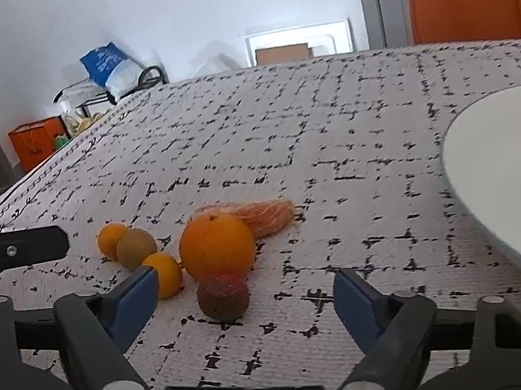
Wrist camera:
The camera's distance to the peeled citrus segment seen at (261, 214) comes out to 0.236 metres.
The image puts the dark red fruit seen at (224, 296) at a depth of 0.184 metres.
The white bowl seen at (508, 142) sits 0.217 metres from the camera.
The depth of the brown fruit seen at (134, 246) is 0.238 metres.
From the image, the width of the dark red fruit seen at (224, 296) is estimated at 0.025 metres.
